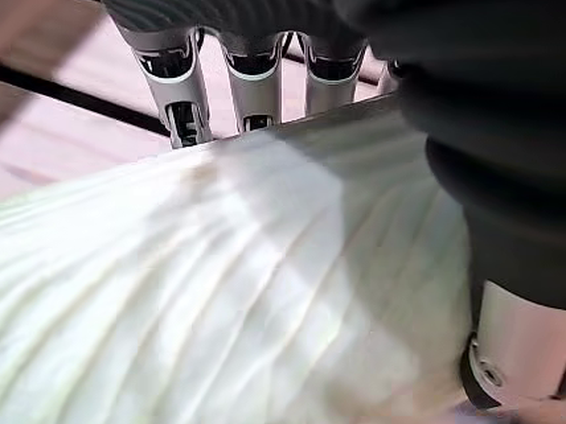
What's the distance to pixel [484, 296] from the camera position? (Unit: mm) approx. 84 mm
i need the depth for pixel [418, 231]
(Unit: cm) approx. 10.0 cm
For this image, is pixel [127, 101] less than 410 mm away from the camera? yes
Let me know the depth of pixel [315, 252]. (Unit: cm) approx. 9.9 cm
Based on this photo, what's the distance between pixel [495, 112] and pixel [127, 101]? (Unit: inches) approx. 9.1 in
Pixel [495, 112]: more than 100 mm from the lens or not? no
